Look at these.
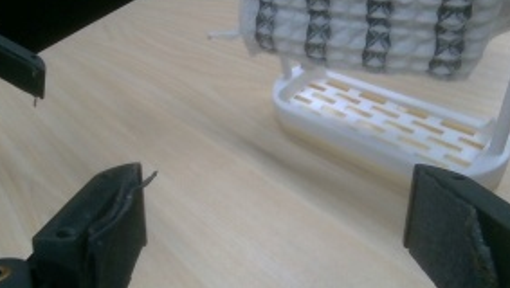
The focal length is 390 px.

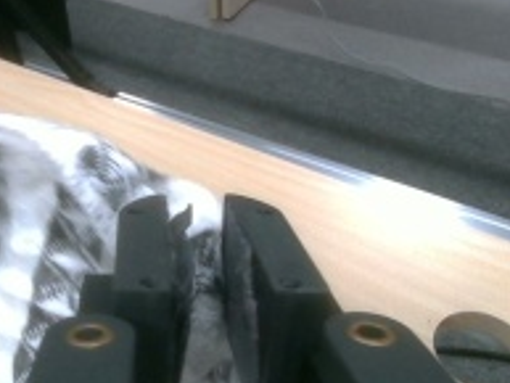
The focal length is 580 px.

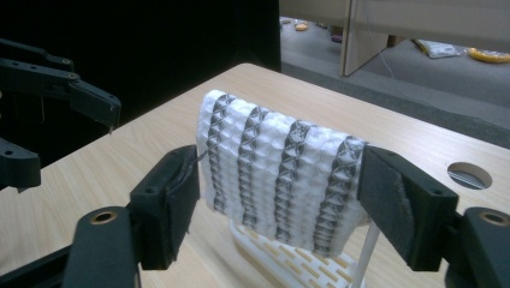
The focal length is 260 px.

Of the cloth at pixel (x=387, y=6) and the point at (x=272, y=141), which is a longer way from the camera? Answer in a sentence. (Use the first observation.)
Given the cloth at pixel (x=387, y=6) and the point at (x=272, y=141), the farther one from the lens is the point at (x=272, y=141).

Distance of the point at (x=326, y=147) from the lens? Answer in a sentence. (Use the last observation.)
From where the picture was taken, the point at (x=326, y=147) is about 0.150 metres away.

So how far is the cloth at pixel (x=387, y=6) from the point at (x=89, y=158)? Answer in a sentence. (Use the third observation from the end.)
The straight-line distance between the cloth at pixel (x=387, y=6) and the point at (x=89, y=158) is 0.260 metres.

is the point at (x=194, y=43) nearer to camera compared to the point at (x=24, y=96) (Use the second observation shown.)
No

